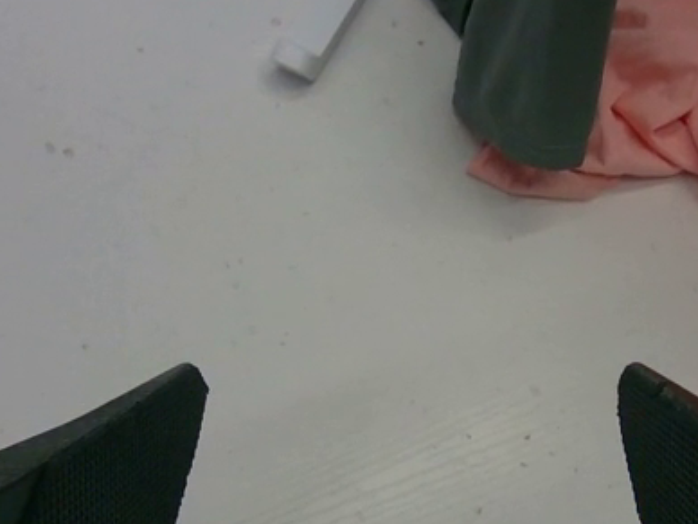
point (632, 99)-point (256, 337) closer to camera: point (256, 337)
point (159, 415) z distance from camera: 130 millimeters
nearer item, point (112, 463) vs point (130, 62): point (112, 463)
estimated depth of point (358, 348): 397 millimeters
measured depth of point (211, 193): 445 millimeters
